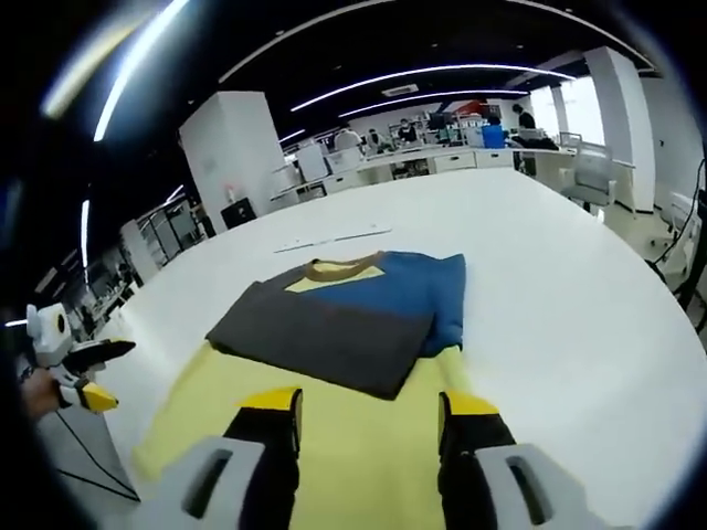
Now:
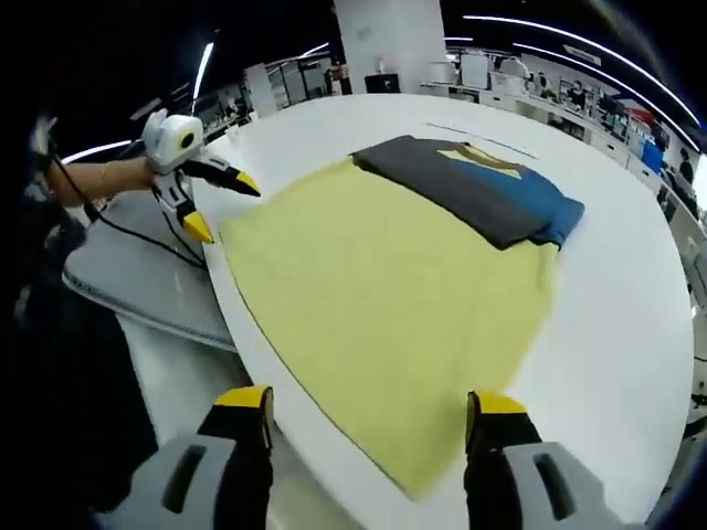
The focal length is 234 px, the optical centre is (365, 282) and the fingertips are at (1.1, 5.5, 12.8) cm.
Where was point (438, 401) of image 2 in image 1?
out of view
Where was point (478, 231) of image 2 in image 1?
[357, 388]
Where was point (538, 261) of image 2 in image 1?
[441, 378]
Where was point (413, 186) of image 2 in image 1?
[270, 359]
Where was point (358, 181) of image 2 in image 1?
[222, 368]
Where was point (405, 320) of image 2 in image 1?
out of view
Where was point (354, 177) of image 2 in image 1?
[217, 364]
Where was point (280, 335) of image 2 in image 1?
out of view
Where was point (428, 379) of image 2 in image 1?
out of view
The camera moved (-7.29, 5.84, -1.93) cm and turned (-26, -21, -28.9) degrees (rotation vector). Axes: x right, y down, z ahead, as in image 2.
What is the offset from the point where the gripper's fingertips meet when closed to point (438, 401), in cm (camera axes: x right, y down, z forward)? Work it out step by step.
Same point in image 1: out of view, so can't triangulate
Depth by eye ≈ 12.4 cm
Right of the camera ≈ 4.4 cm
Down from the camera ≈ 7.2 cm
Offset = (right, down, depth) - fingertips = (4.4, 7.2, 12.4) - (1.1, 5.5, 12.8) = (3.3, 1.7, -0.4) cm
Between the fingers? maybe
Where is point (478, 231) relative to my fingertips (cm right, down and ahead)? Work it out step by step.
Same point in image 1: (357, 388)
Lens distortion: too large to triangulate
Depth by eye ≈ 20.9 cm
Right of the camera ≈ 11.3 cm
Down from the camera ≈ -5.1 cm
Offset = (right, down, depth) - fingertips = (11.3, -5.1, 20.9) - (1.1, 5.5, 12.8) = (10.2, -10.6, 8.1) cm
Between the fingers? no
